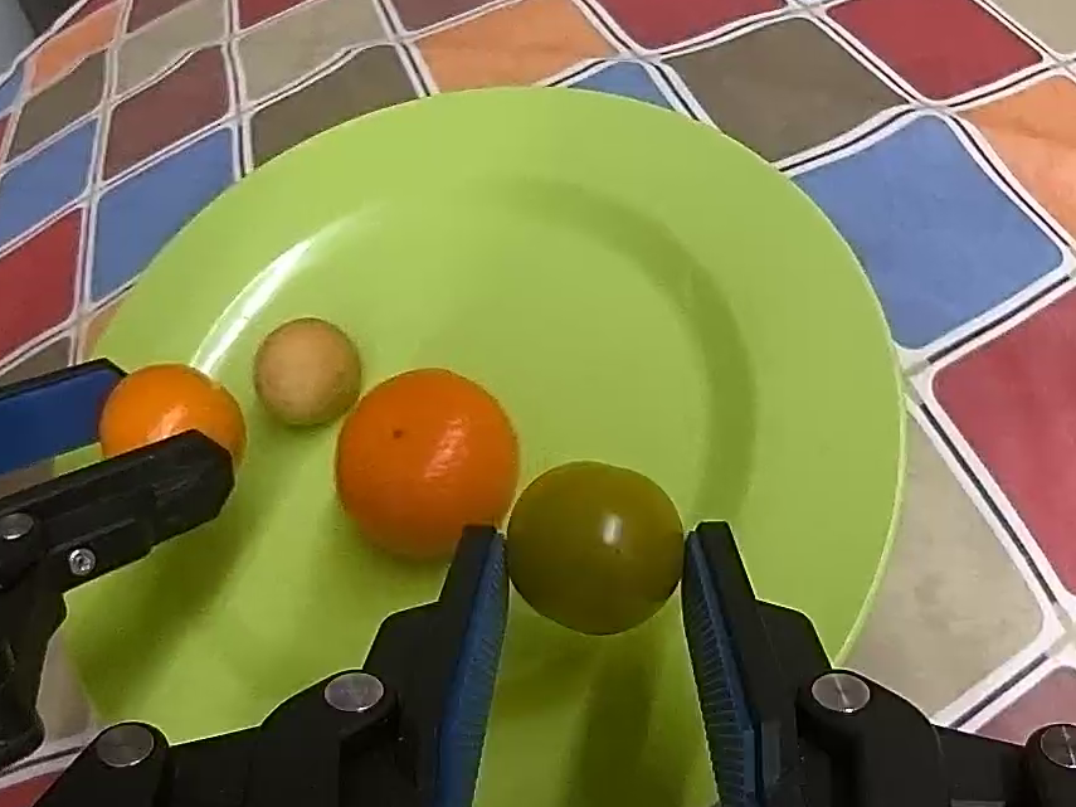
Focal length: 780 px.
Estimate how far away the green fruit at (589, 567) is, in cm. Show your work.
Actual size ≈ 2.7 cm
Endpoints: (574, 630), (615, 466)
Size in pixels = √((615 − 574)² + (630 − 466)²) = 169 px
Depth = focal length × actual size / size in pixels = 780 × 2.7 / 169 = 12.5 cm
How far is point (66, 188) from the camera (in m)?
0.291
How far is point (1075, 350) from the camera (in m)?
0.183
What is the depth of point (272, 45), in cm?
32.3
